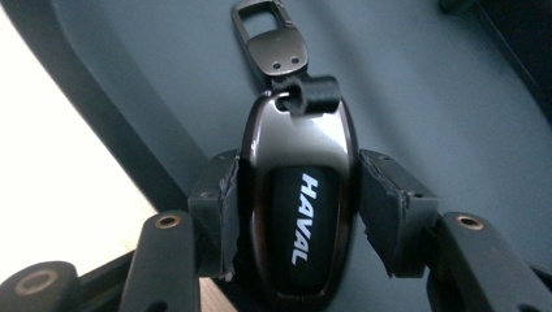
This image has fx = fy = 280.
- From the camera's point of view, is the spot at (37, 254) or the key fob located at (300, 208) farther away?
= spot at (37, 254)
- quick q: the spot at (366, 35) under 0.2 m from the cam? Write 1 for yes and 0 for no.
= 1
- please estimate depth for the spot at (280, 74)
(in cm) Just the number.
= 10.6
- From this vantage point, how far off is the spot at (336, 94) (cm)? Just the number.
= 7.6
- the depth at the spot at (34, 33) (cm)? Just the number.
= 11.7
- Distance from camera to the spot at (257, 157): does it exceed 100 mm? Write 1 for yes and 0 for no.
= 0
